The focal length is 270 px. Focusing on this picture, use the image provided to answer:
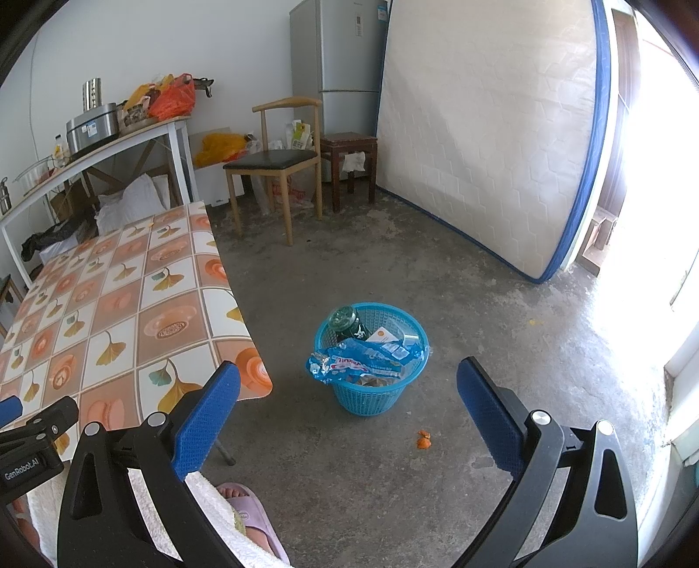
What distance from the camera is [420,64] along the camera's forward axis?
113.7 cm

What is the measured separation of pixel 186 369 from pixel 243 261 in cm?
104.1

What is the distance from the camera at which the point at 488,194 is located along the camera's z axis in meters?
1.126

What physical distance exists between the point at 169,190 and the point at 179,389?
158.8 cm

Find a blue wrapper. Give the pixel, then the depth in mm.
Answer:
(363,363), 527 mm

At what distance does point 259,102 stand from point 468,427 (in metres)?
2.522

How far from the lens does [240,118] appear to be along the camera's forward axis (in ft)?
5.927

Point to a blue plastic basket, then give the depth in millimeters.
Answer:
(371, 385), 532 millimeters

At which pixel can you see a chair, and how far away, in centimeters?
(280, 162), 112.2 centimeters

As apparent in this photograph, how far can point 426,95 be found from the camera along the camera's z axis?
121.8 cm

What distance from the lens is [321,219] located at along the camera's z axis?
1503mm

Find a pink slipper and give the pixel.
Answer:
[249, 511]

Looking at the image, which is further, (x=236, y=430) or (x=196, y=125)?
(x=196, y=125)

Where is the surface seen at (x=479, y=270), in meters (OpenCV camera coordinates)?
(0.612, -0.084, 1.123)

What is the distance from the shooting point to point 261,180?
1471mm

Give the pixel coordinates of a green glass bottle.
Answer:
(347,321)

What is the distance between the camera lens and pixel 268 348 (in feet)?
2.655

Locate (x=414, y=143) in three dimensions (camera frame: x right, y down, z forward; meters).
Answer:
(0.416, -0.888, 1.435)

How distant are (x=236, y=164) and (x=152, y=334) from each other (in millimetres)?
1187

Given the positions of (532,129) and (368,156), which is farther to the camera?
(368,156)

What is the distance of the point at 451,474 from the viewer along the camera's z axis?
496 mm

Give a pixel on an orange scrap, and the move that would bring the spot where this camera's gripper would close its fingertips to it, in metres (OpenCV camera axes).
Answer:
[423, 440], offset (0.189, 0.340, 0.441)

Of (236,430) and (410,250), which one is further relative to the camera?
(410,250)
